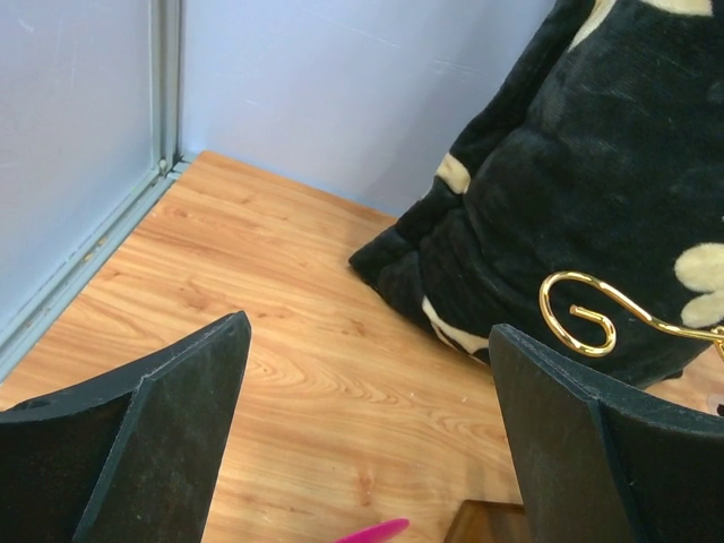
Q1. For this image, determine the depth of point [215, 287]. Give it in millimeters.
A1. I'd estimate 498 mm.

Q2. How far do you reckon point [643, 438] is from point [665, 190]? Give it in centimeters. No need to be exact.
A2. It comes to 33 cm.

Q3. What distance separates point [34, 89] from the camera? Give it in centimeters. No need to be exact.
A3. 38 cm or so.

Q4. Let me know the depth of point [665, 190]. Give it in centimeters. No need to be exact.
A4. I'd say 33 cm.

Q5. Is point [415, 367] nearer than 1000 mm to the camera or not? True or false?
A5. True.

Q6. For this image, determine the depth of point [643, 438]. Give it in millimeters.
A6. About 65 mm from the camera.

